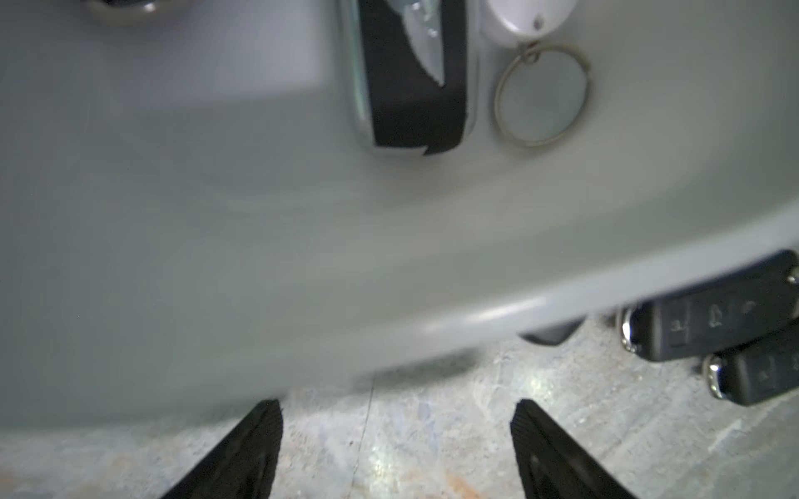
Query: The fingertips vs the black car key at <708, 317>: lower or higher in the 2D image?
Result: lower
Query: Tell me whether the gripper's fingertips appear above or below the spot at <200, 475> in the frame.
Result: above
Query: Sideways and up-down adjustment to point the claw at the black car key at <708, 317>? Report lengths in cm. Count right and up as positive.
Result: (11.8, 2.0)
